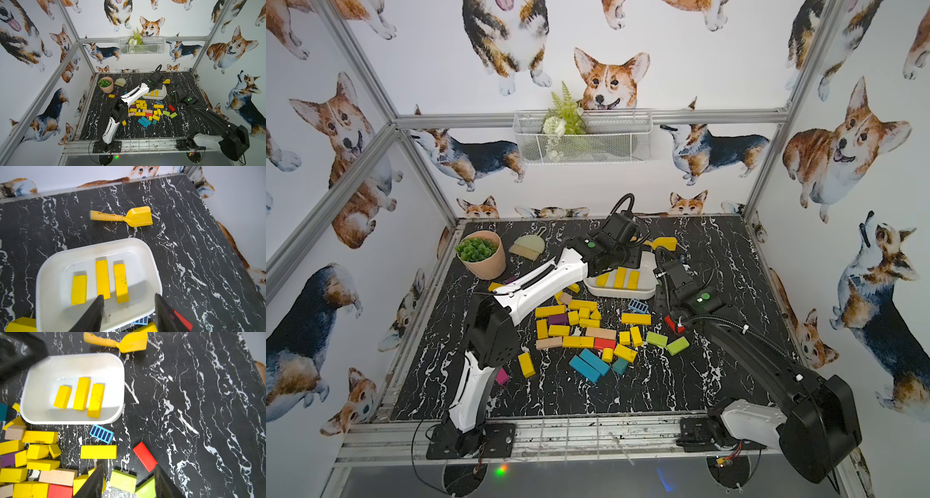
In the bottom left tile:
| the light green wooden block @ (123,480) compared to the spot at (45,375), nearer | light green wooden block @ (123,480) |
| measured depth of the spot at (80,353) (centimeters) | 31.8 |
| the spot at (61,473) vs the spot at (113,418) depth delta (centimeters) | 3.6 |
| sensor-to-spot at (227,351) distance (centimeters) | 27.6 |
